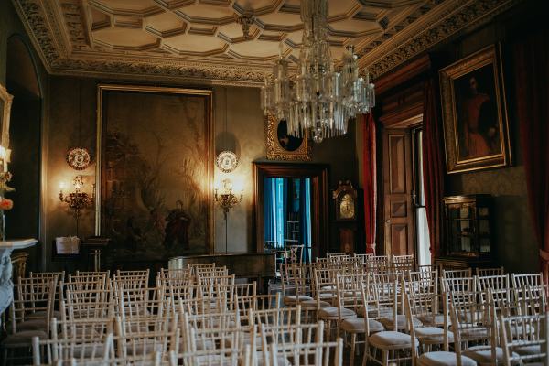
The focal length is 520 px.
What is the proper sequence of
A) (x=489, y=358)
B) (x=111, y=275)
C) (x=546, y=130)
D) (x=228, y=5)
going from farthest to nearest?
1. (x=111, y=275)
2. (x=228, y=5)
3. (x=546, y=130)
4. (x=489, y=358)

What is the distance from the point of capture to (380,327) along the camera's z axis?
5266mm

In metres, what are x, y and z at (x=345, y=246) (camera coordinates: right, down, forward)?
(1.53, 1.37, 11.13)

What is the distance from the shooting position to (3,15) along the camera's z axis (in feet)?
21.0

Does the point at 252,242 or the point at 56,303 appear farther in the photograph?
the point at 252,242

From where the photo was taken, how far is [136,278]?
18.3 feet

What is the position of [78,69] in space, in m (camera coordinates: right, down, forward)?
(-3.91, -2.25, 10.31)

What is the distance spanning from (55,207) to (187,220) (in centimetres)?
256

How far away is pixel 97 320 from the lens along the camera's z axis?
319cm

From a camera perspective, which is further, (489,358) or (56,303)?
(56,303)

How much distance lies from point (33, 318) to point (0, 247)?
176cm

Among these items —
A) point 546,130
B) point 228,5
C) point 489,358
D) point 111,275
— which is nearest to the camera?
point 489,358

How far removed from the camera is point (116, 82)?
34.7 ft

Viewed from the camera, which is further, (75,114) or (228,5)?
(75,114)

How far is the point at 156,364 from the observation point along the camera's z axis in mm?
2201

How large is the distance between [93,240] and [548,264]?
7.17 m

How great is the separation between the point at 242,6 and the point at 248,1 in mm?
254

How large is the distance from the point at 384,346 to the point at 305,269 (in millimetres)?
2808

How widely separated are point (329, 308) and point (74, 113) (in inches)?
270

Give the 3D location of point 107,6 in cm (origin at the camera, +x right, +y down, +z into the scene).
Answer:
(-259, -274, 803)

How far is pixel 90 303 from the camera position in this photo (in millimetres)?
4141

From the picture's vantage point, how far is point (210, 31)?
910 centimetres

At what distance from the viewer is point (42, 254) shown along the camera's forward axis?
9617 mm
